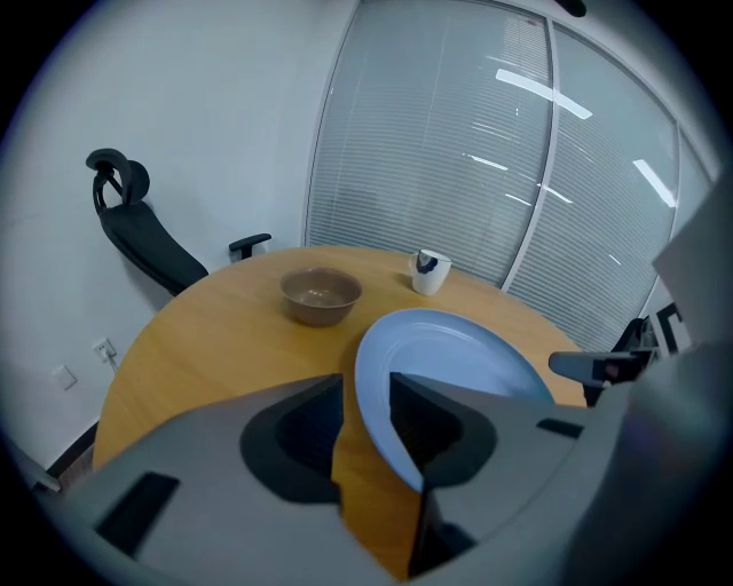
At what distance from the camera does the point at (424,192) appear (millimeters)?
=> 667mm
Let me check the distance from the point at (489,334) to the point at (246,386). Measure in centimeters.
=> 32.1cm
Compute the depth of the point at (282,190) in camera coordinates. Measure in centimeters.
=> 84.3cm
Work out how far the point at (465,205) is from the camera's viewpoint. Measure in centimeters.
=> 62.7cm
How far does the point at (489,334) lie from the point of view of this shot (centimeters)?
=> 23.0cm
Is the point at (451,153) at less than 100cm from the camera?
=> Yes
